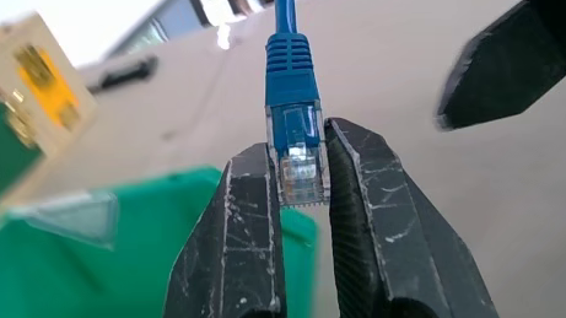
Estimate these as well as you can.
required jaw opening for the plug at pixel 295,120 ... 1.1 cm
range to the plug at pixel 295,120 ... 9.4 cm
